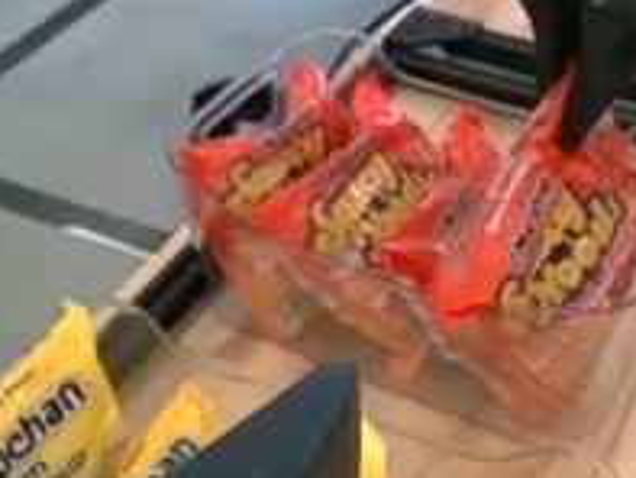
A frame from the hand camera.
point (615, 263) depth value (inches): 19.3
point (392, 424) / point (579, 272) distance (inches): 5.0
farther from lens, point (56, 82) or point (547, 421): point (56, 82)
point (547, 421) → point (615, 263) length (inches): 3.8
